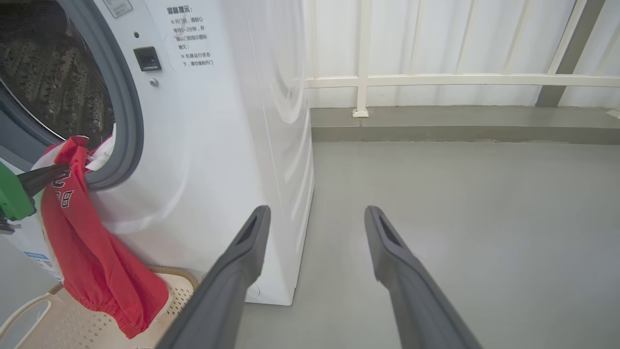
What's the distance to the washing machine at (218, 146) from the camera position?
25.8 centimeters
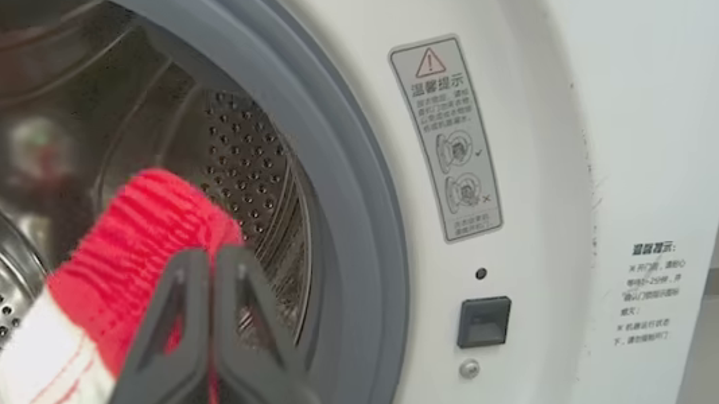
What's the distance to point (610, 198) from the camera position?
26.1 centimeters
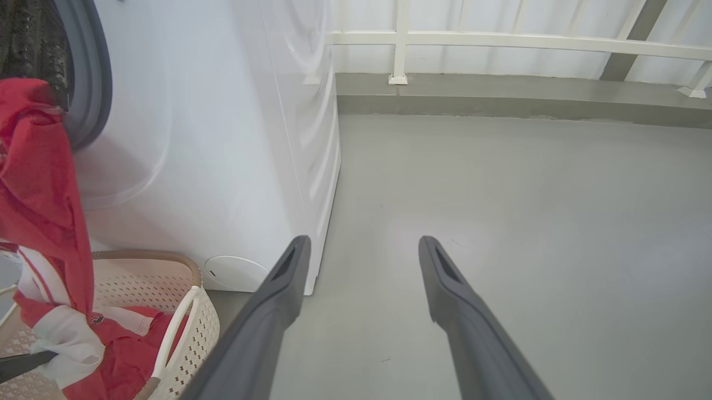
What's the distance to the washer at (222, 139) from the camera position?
26.0 centimeters
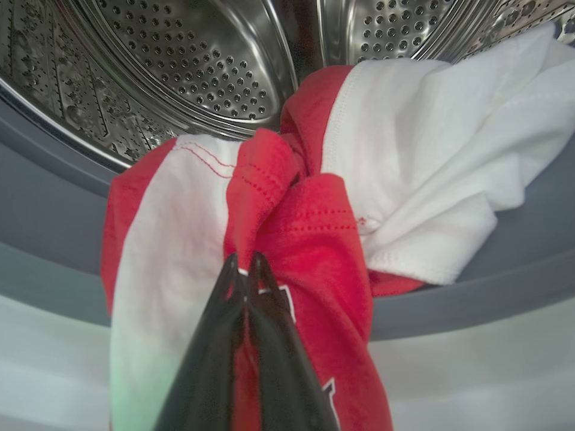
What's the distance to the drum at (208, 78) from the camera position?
38.3 centimeters
